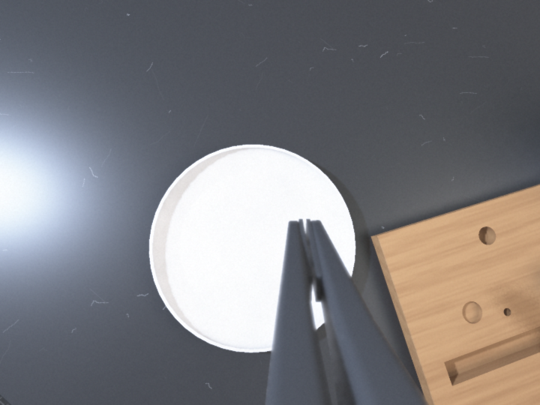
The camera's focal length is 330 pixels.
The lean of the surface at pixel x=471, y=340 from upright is 90 degrees.
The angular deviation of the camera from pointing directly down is 10 degrees.
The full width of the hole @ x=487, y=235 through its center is 1.4 cm.
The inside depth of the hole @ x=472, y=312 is 0.3 cm.
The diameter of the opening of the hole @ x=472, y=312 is 1.5 cm.
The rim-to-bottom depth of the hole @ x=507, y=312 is 0.5 cm.
